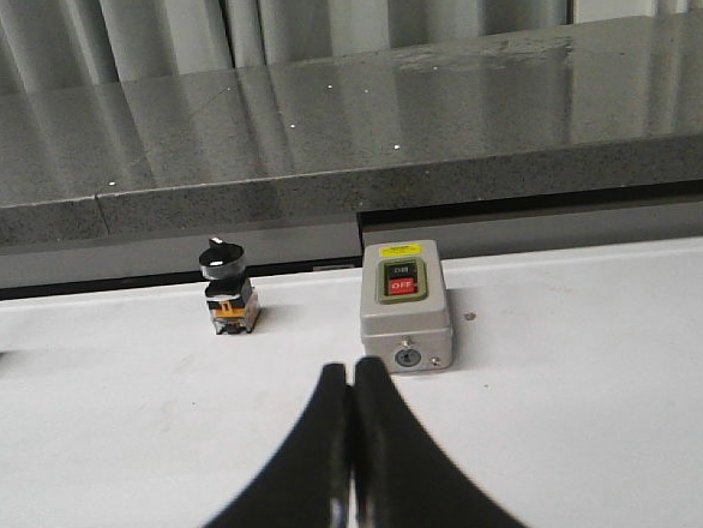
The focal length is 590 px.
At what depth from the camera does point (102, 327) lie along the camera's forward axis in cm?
50.7

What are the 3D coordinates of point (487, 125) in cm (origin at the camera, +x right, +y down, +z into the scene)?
(12.6, -12.8, 53.9)

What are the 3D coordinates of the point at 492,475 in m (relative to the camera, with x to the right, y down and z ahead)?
(0.074, 0.110, 0.312)

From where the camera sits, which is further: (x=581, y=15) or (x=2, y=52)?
(x=2, y=52)

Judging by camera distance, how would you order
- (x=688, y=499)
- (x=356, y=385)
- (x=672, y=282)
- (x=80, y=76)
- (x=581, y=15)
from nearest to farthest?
(x=356, y=385) → (x=688, y=499) → (x=672, y=282) → (x=581, y=15) → (x=80, y=76)

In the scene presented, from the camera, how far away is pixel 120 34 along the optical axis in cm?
99.6

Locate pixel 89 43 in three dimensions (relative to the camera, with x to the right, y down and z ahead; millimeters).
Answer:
(-447, -376, 1003)

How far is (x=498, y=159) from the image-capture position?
46.3 centimetres

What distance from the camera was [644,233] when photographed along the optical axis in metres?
0.497

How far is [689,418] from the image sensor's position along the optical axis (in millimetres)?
325

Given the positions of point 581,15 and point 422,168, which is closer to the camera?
point 422,168

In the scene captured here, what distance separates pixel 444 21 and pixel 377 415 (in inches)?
40.81

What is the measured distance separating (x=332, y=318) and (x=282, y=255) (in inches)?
3.97

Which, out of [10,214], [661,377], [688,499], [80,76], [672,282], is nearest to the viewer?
[688,499]

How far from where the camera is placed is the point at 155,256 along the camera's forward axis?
544 millimetres

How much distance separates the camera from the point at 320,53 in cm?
103.9

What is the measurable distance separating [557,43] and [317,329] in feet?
2.040

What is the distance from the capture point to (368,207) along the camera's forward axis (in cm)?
49.2

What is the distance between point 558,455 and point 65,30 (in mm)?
1051

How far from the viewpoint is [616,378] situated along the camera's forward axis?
1.181 ft

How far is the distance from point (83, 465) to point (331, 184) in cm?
26.7

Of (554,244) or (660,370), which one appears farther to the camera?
(554,244)

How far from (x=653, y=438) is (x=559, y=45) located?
66.5cm
